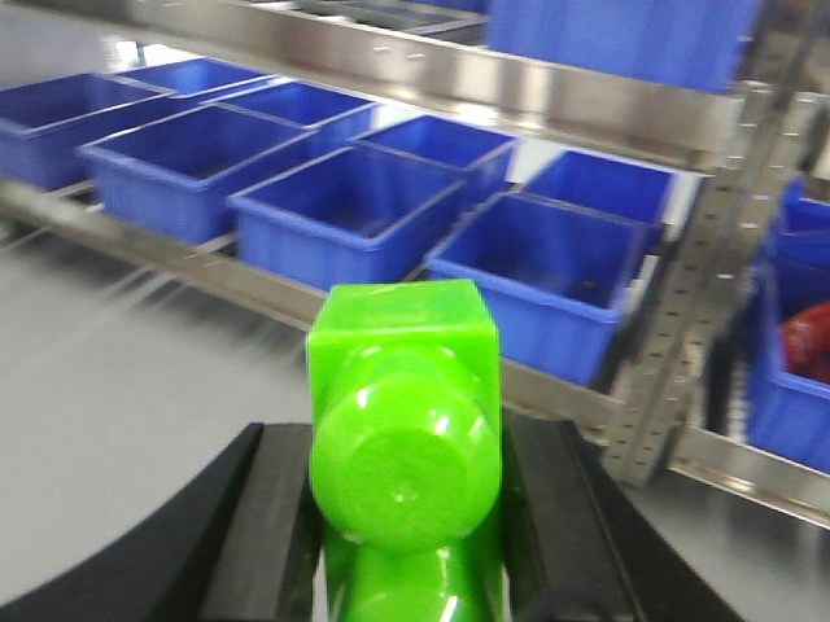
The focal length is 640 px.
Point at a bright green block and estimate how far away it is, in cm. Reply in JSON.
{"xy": [403, 390], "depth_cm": 9.9}
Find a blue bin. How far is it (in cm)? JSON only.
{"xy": [348, 209], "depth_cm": 170.2}
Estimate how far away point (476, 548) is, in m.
0.10
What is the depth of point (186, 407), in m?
1.52
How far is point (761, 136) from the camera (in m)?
0.84
